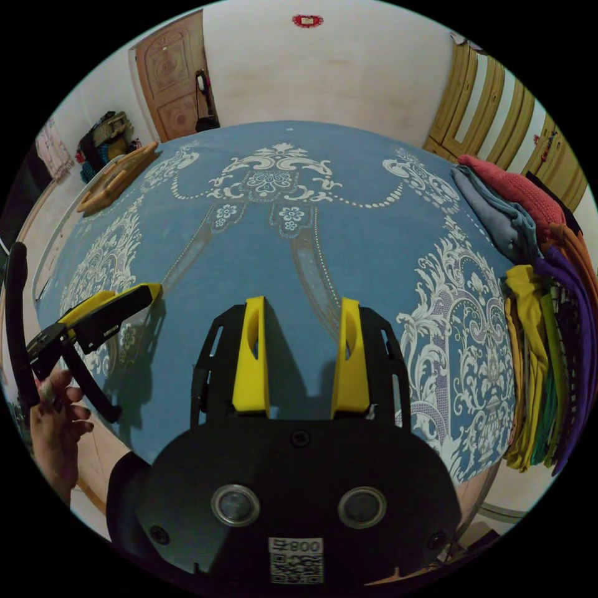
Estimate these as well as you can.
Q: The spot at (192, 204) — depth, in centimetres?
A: 43 cm
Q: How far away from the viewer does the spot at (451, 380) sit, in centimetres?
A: 26 cm
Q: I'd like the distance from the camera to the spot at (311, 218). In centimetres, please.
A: 40 cm
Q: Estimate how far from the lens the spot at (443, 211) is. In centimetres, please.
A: 45 cm
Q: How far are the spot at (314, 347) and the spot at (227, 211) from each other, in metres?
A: 0.41 m
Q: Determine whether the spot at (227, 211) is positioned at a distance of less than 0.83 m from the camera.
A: Yes
